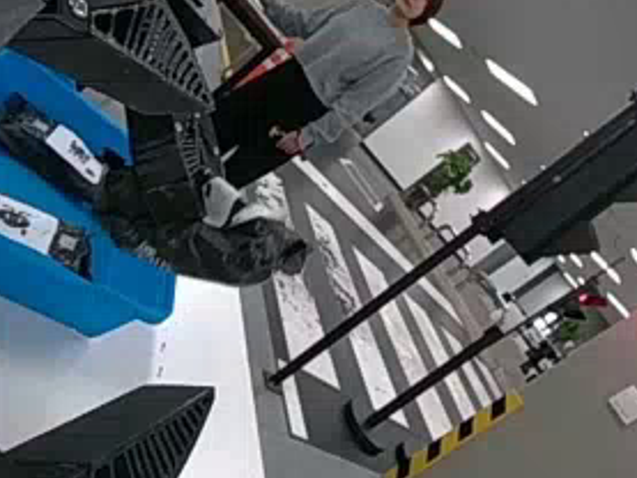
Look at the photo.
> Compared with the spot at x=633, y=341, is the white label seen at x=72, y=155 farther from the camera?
no
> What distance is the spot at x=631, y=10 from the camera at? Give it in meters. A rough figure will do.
3.2 m
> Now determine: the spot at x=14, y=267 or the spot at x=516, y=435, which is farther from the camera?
the spot at x=516, y=435
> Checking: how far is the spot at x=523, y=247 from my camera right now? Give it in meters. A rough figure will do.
1.9 m
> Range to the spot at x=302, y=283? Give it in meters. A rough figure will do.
3.3 m
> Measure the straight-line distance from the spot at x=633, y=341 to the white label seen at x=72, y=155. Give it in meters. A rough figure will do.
2.2 m
